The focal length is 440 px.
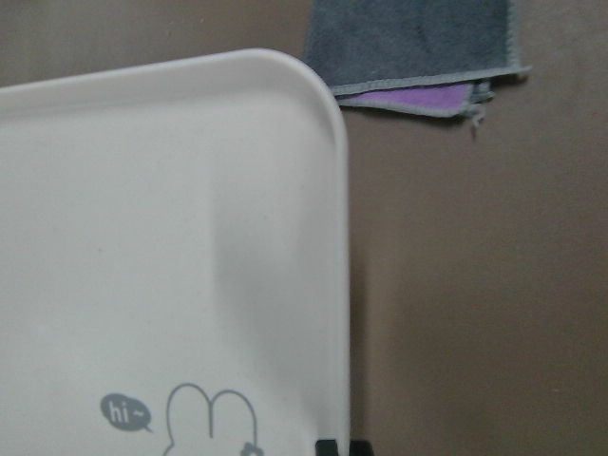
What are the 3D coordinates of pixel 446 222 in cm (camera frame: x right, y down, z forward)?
(8.4, -0.2, 26.4)

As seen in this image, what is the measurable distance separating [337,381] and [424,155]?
0.159 metres

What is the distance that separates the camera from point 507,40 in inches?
9.62

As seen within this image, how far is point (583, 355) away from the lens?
0.235 m

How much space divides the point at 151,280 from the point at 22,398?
0.340ft

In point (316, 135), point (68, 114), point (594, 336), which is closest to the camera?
point (316, 135)

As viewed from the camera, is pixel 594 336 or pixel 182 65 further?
pixel 594 336

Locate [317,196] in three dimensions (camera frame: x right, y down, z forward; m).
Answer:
(0.005, -0.012, 0.168)

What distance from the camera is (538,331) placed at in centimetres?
24.4

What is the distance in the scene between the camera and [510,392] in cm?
25.0

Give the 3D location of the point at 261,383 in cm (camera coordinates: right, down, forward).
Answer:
(-1.8, 6.5, 18.1)

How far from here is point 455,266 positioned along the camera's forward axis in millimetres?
262

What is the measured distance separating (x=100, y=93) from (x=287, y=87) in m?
0.091

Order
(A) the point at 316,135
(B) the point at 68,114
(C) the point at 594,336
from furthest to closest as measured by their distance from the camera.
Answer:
(C) the point at 594,336 → (B) the point at 68,114 → (A) the point at 316,135

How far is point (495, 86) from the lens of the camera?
250 mm

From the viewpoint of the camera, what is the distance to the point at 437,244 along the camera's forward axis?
0.266 meters

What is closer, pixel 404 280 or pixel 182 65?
pixel 182 65

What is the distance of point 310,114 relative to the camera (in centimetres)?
16.9

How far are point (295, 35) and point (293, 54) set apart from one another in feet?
0.042

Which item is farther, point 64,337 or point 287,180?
point 64,337

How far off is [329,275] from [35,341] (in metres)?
0.160

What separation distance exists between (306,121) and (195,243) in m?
0.071

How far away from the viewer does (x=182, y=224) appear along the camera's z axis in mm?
192
